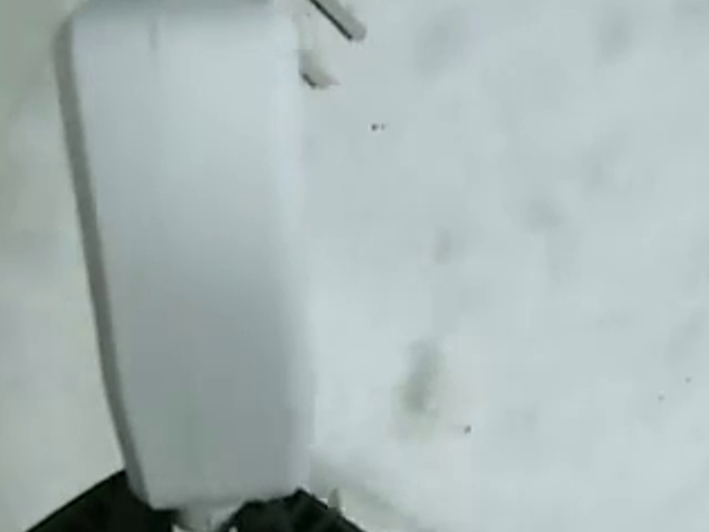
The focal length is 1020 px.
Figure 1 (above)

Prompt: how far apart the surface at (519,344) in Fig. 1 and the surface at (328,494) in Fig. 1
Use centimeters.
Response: 5.2

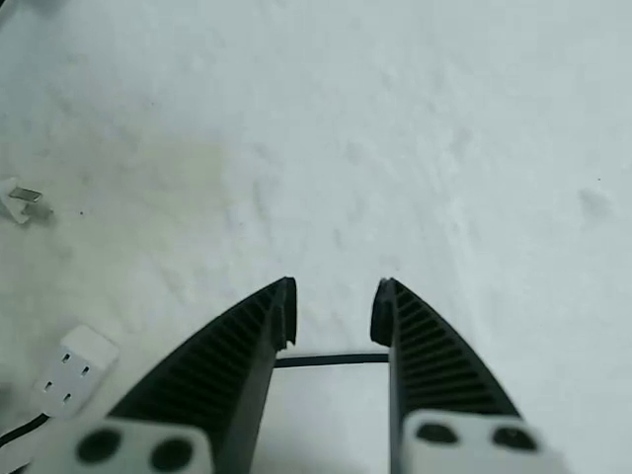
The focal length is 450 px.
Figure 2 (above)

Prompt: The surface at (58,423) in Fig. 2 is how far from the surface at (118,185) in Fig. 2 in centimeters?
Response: 16.4

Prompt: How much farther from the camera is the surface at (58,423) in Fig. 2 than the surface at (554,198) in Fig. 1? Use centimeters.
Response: 6.7

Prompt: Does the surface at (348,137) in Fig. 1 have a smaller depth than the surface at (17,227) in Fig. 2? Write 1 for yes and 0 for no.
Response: 1

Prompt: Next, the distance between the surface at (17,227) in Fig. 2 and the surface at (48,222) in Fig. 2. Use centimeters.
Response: 1.9

